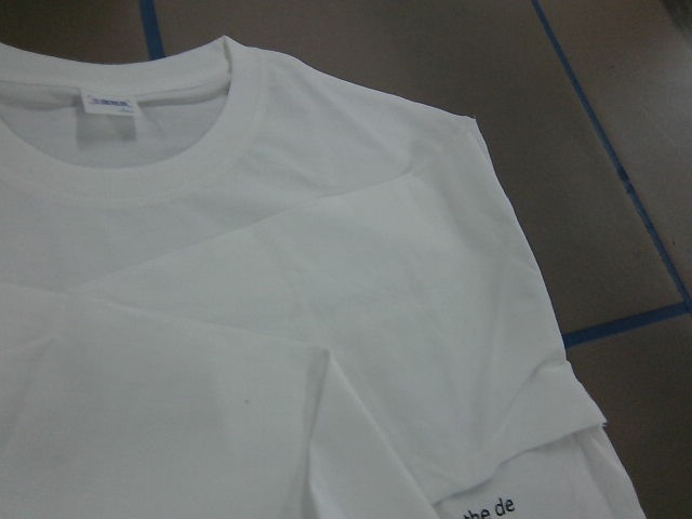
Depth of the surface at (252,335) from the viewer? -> 0.280 metres
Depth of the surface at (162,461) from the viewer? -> 0.240 metres
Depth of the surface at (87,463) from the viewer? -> 0.229 metres
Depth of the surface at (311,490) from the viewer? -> 0.258 metres
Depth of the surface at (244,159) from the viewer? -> 0.326 metres
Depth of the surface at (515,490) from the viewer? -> 0.296 metres
